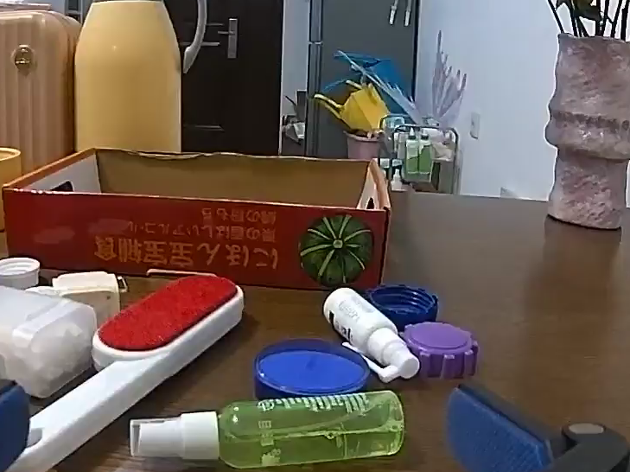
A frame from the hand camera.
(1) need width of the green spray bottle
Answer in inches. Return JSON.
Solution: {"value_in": 1.2}
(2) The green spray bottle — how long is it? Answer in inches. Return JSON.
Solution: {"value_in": 5.0}
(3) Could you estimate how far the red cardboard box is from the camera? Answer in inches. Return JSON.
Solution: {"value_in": 19.6}
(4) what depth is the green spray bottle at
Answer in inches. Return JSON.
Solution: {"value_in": 11.3}
